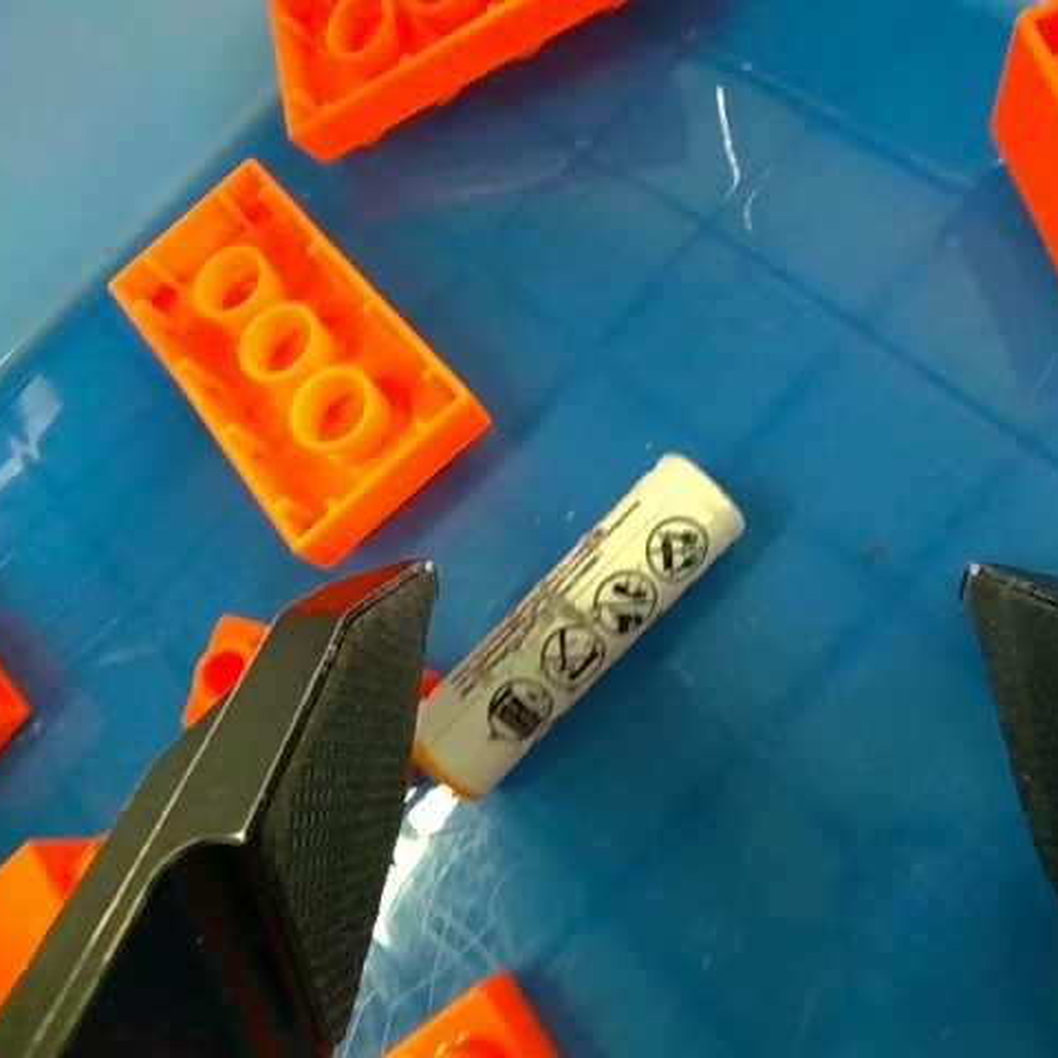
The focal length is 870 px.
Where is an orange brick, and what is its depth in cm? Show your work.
Location: (327, 402)
Endpoints: (212, 432), (371, 289)
Span in pixels = sqrt((371 - 212)^2 + (432 - 289)^2) = 214 px
True span: about 3.1 cm
Depth = focal length * true span / span in pixels = 870 * 3.1 / 214 = 12.6 cm
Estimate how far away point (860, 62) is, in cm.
13.2
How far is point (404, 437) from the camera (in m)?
0.13
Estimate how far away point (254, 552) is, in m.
0.14
